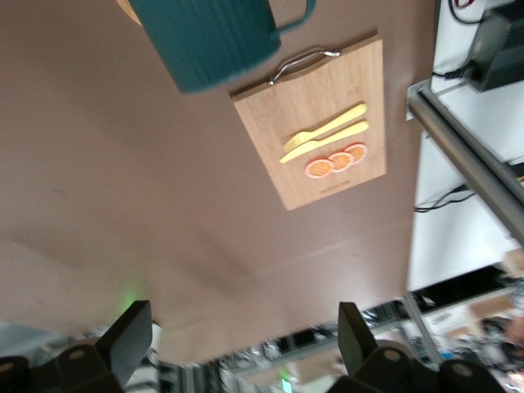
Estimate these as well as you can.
you're the gripper. is the teal cup less than 30 centimeters from your fingertips?
Answer: Yes.
